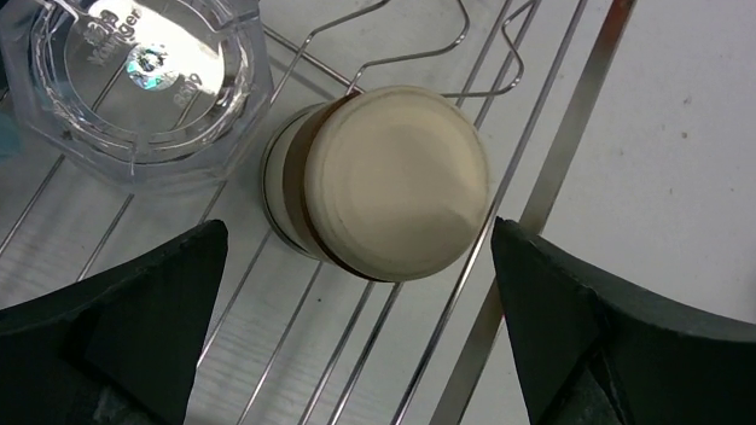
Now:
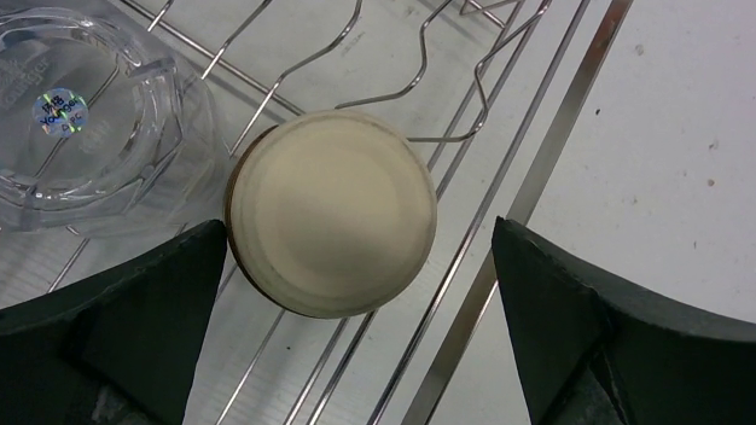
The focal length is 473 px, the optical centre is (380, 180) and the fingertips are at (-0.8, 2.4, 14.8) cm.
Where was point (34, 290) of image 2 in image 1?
[69, 255]
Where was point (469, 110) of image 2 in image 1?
[484, 69]
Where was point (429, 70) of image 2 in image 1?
[446, 29]
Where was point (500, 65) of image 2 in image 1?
[517, 27]
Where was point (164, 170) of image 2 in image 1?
[251, 124]
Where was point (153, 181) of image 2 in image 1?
[242, 135]
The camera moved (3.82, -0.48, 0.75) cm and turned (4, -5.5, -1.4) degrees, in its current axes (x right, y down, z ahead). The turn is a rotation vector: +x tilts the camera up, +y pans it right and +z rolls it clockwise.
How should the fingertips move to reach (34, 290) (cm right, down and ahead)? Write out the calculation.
Same point in image 1: (69, 255)
Lens distortion: small
Without the rotation = (69, 255) rotated by (-4, 5.5, 1.4) degrees = (125, 277)
Disparity in x = 125 − 34 = 91 px
Pixels from centre = 125 − 380 = -255 px
Depth = (focal length × move right − pixels from centre × move ahead) / disparity = (473 × 3.82 − (-255) × 0.75) / 91 = (1806.86 − (-191.25)) / 91 = 1998.11 / 91 = 22.0 cm
Right of the camera ≈ -16.4 cm
Down from the camera ≈ 5.2 cm
Offset = (right, down, depth) − fingertips = (-16.4, 5.2, 22.0) − (-0.8, 2.4, 14.8) = (-15.6, 2.8, 7.2) cm
Between the fingers? no
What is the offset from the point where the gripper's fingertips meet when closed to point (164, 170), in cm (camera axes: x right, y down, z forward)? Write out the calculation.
Same point in image 1: (251, 124)
Lens distortion: small
Without the rotation = (251, 124) rotated by (-4, 5.5, 1.4) degrees = (300, 156)
Disparity in x = 300 − 164 = 136 px
Pixels from centre = 300 − 380 = -80 px
Depth = (focal length × move right − pixels from centre × move ahead) / disparity = (473 × 3.82 − (-80) × 0.75) / 136 = (1806.86 − (-60)) / 136 = 1866.86 / 136 = 13.7 cm
Right of the camera = (x − centre x) × depth / focal length = (164 − 380) × 13.7 / 473 = -6.3 cm
Down from the camera = (y − centre y) × depth / focal length = (170 − 180) × 13.7 / 473 = -0.3 cm
Offset = (right, down, depth) − fingertips = (-6.3, -0.3, 13.7) − (-0.8, 2.4, 14.8) = (-5.5, -2.7, -1.1) cm
Between the fingers? no
